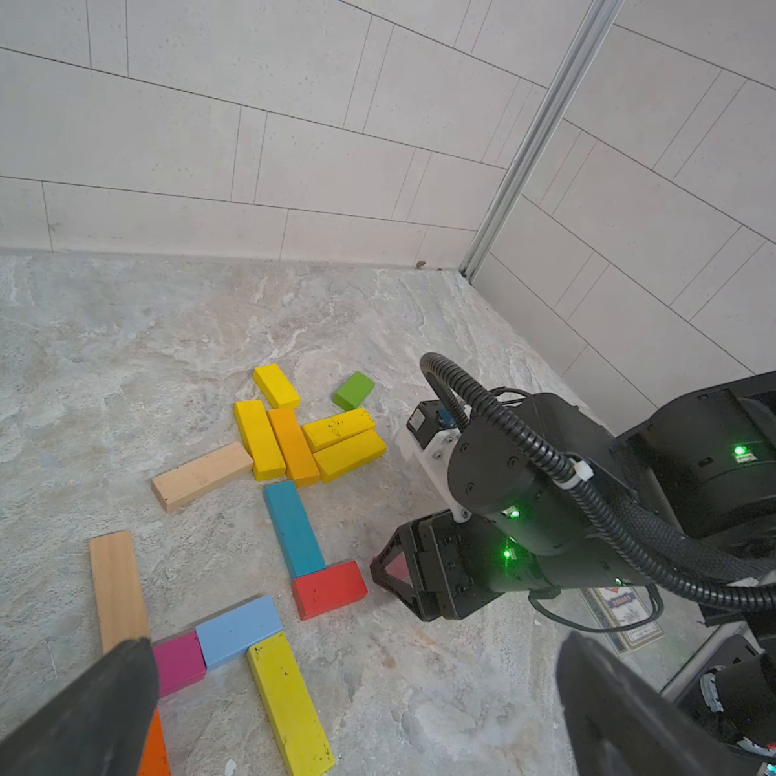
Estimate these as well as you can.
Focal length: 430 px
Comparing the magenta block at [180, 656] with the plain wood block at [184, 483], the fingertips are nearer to the magenta block.
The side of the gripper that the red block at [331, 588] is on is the left.
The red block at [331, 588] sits 368mm from the camera.
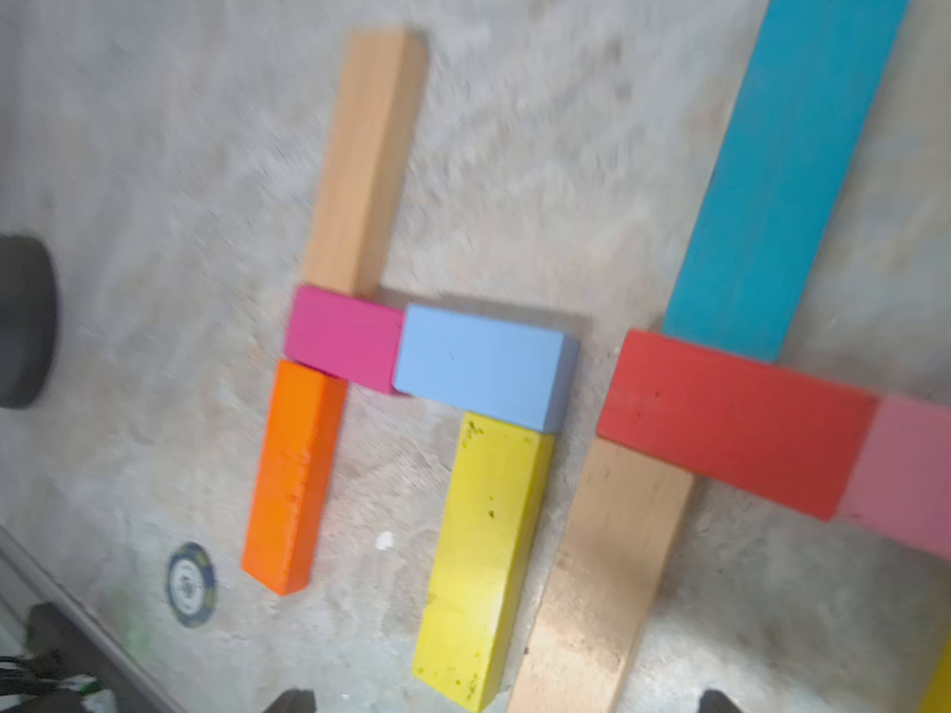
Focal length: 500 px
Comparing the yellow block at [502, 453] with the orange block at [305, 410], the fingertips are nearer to the yellow block.
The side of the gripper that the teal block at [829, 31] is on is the right.
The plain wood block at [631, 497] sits 139mm from the camera.
